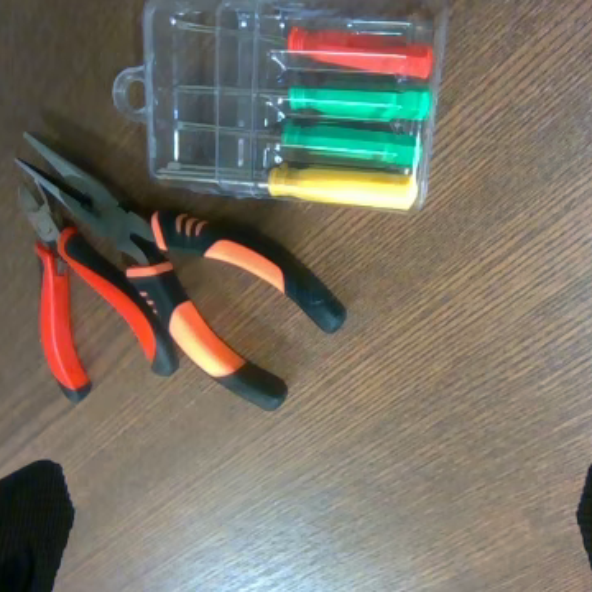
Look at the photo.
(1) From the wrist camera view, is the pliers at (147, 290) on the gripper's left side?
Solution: Yes
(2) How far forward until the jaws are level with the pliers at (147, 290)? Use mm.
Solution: Approx. 143 mm
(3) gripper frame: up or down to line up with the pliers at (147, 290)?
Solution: Down
